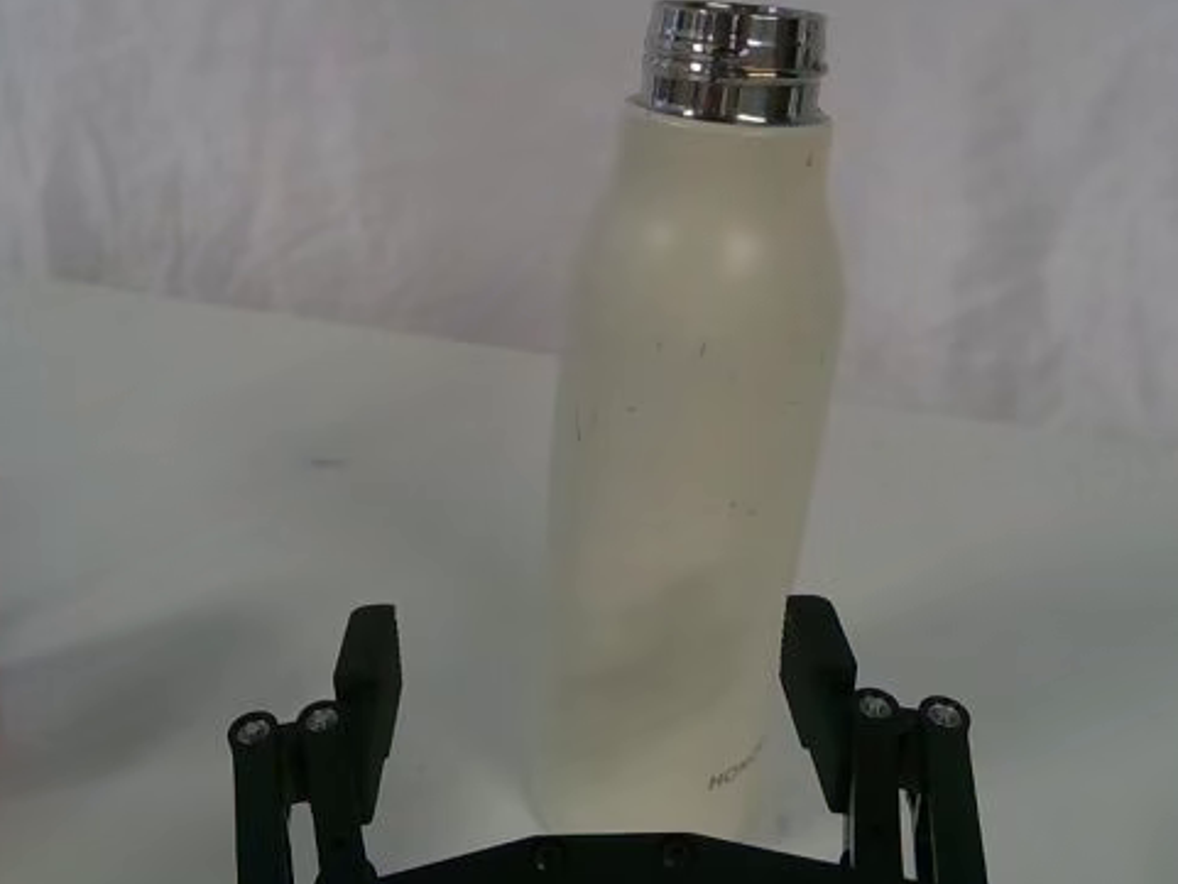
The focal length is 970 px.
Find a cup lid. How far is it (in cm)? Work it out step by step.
Location: (735, 64)
Opposite edges: (646, 55), (824, 69)
Size in pixels = sqrt((824 - 646)^2 + (69 - 55)^2) = 179 px
True size ≈ 3.9 cm
Depth = focal length * true size / size in pixels = 970 * 3.9 / 179 = 21.1 cm
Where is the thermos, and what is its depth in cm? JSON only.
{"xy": [704, 454], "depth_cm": 21.8}
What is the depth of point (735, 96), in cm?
20.6
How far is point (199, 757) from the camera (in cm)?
28.9
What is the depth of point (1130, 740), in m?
0.319
